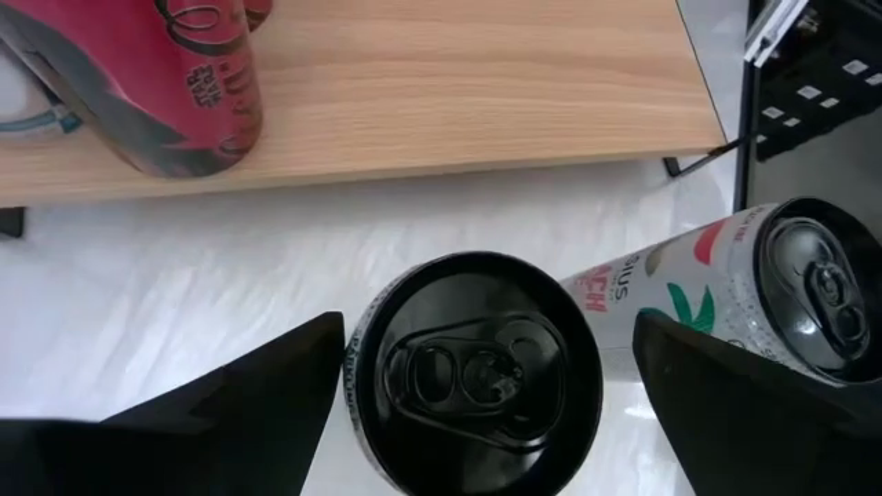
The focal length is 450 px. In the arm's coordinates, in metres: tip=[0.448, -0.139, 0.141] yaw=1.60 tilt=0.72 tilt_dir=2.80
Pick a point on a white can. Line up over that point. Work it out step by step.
White can: pixel (751, 291)
Going straight down, the gripper lands at: (486, 329)
Offset right in the image ≈ 0.073 m
Offset up in the image ≈ 0.011 m
Image right, in the arm's axes = (cos(yaw), sin(yaw)) = (cos(1.60), sin(1.60)) = (-0.029, 1.000)
Image up, in the arm's axes = (-sin(yaw), cos(yaw)) = (-1.000, -0.029)
Move = offset right × image right + offset up × image up = 0.073 × (-0.029, 1.000) + 0.011 × (-1.000, -0.029) = (-0.013, 0.073) m
Target = tip + move = (0.448, -0.139) + (-0.013, 0.073) = (0.435, -0.066) m
Distance to move = √((-0.013)² + 0.073²) = 0.074 m
Already lined up (within 0.02 m)? 0.074 ≥ 0.02, so no
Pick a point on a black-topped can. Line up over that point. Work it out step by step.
Black-topped can: pixel (472, 372)
Going straight down, the gripper lands at: (486, 329)
Offset right in the image ≈ -0.008 m
Offset up in the image ≈ -0.011 m
Image right, in the arm's axes = (cos(yaw), sin(yaw)) = (cos(1.60), sin(1.60)) = (-0.029, 1.000)
Image up, in the arm's axes = (-sin(yaw), cos(yaw)) = (-1.000, -0.029)
Move = offset right × image right + offset up × image up = -0.008 × (-0.029, 1.000) + (-0.011) × (-1.000, -0.029) = (0.011, -0.008) m
Target = tip + move = (0.448, -0.139) + (0.011, -0.008) = (0.459, -0.147) m
Distance to move = √(0.011² + (-0.008)²) = 0.014 m
Already lined up (within 0.02 m)? 0.014 < 0.02, so yes
